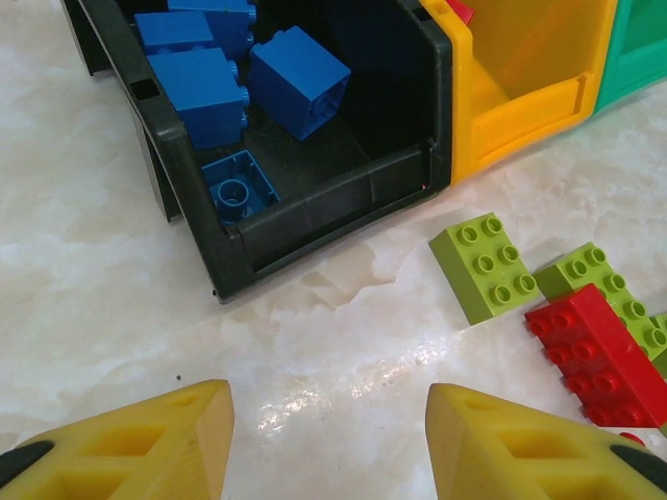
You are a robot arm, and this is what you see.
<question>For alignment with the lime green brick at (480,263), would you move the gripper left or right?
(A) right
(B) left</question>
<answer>(A) right</answer>
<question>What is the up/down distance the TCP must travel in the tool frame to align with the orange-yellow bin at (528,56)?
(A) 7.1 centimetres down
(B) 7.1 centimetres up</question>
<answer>(B) 7.1 centimetres up</answer>
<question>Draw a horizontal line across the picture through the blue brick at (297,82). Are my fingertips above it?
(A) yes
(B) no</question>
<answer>(B) no</answer>
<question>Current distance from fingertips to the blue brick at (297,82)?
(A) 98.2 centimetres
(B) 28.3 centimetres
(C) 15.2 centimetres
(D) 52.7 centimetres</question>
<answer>(C) 15.2 centimetres</answer>
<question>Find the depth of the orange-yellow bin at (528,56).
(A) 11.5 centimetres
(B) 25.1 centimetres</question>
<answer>(B) 25.1 centimetres</answer>
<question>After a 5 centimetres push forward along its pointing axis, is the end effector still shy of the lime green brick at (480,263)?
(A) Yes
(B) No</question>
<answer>(A) Yes</answer>
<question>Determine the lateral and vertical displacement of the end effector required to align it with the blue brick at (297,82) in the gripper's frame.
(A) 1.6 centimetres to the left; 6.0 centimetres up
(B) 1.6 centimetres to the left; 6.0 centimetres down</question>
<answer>(A) 1.6 centimetres to the left; 6.0 centimetres up</answer>
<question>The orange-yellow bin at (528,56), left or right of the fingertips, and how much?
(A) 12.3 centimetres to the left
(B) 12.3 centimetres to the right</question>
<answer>(B) 12.3 centimetres to the right</answer>
